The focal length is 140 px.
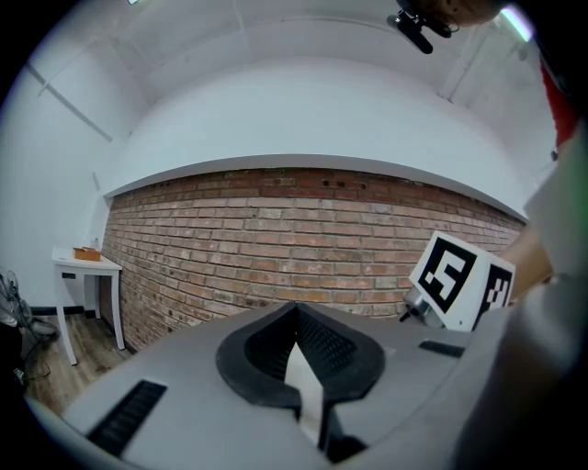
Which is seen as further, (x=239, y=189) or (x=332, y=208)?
(x=239, y=189)

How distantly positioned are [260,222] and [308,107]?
713mm

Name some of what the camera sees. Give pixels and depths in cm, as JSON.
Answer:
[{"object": "brick wall", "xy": [275, 239], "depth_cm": 62.7}]

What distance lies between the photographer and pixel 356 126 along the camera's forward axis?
575 millimetres

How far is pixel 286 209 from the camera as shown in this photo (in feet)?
2.14

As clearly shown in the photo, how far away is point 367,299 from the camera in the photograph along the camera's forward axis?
1.753 ft

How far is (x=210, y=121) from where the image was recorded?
683 mm

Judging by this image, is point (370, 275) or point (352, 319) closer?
point (352, 319)

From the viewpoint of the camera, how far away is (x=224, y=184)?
0.72 m

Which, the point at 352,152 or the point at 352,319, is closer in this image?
the point at 352,319

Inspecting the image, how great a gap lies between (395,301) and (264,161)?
35.45 inches

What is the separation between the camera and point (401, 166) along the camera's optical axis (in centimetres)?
51.7

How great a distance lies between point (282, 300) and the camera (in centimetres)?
56.7

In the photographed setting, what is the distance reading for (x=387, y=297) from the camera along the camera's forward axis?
0.53 metres

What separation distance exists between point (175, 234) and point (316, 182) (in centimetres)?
87.2

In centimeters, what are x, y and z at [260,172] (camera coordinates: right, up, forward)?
(-18.5, 34.4, 71.4)

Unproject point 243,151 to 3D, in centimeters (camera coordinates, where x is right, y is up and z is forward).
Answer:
(-24.3, 39.4, 58.3)

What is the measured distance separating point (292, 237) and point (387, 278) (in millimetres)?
474
